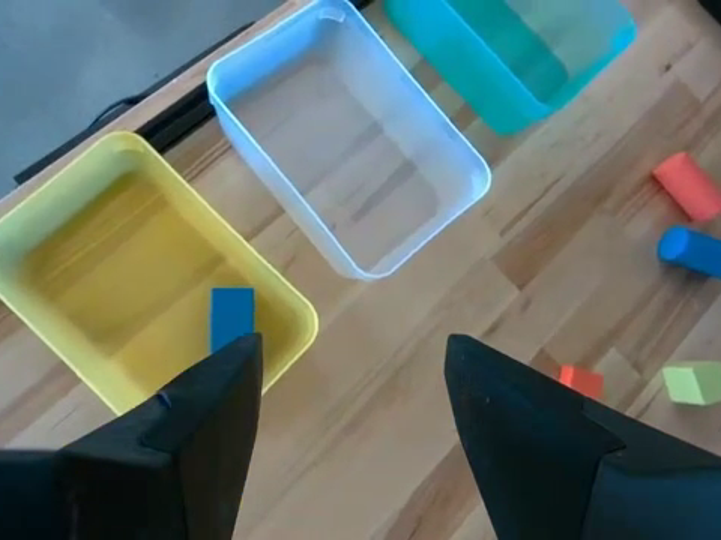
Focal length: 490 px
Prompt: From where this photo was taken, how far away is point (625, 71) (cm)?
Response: 48.8 centimeters.

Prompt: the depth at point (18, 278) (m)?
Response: Around 0.310 meters.

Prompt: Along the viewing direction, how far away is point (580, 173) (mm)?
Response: Point (580, 173) sits about 452 millimeters away.

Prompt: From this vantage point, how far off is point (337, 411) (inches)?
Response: Roughly 14.2 inches.

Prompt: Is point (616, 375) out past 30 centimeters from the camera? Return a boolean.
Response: true

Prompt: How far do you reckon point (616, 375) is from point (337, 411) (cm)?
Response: Looks like 23.9 centimeters.

